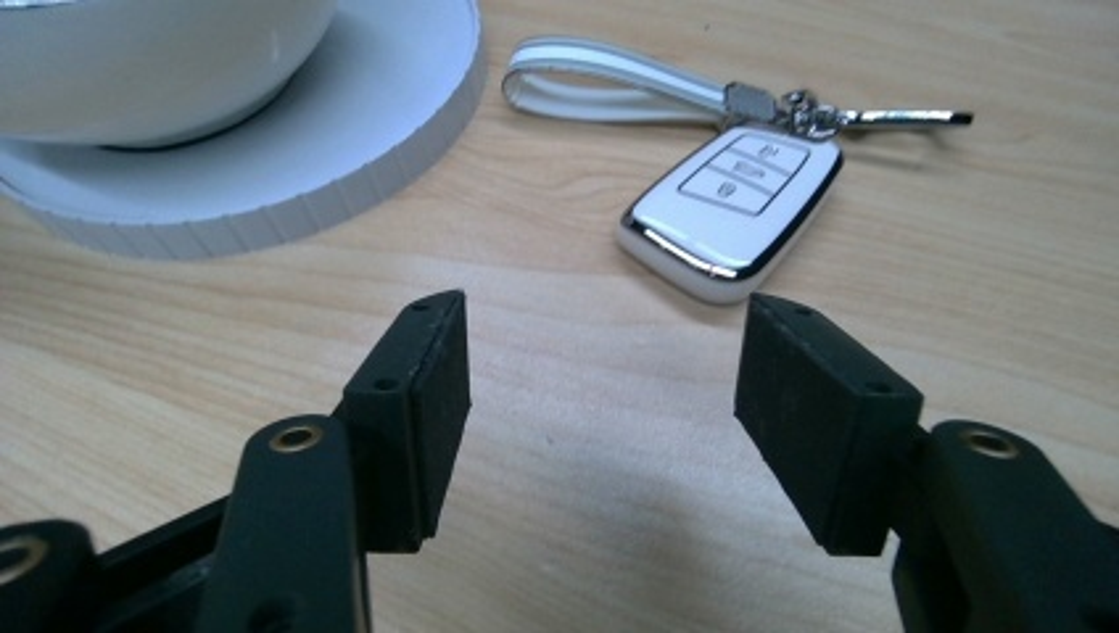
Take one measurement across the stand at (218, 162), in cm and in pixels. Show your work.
Physical size: about 13.9 cm
Opposite edges: (54, 230), (484, 53)
Size in the image = sqrt((484 - 54)^2 + (230 - 53)^2) = 465 px
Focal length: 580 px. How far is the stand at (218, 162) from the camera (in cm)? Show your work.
Distance = focal length * physical size / size in the image = 580 * 13.9 / 465 = 17.3 cm
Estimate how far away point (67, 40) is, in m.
0.115
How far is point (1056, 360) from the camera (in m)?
0.147
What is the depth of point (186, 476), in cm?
13.2
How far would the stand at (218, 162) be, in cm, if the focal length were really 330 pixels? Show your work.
Distance = focal length * physical size / size in the image = 330 * 13.9 / 465 = 9.9 cm
